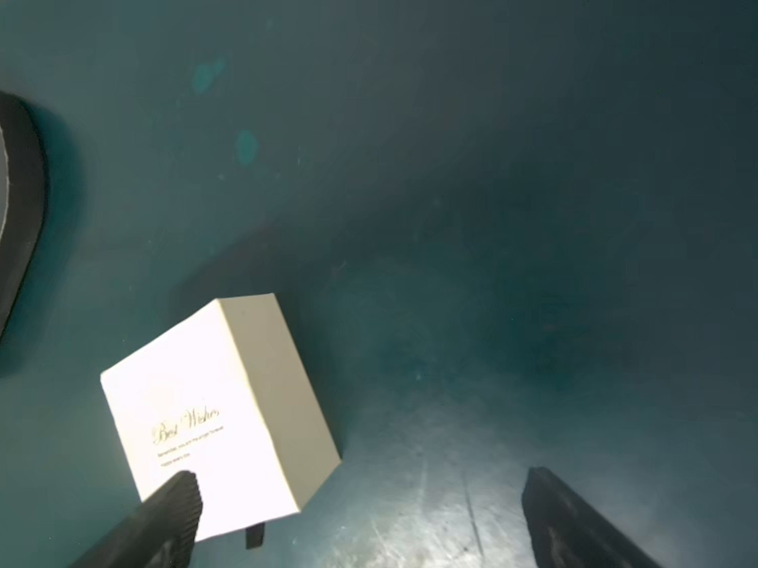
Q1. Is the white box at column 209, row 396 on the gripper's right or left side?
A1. Left, as far as I can tell.

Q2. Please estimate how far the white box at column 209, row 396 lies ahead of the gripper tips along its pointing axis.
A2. Roughly 4.4 cm ahead of the tips.

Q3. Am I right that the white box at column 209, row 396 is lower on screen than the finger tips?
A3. No.

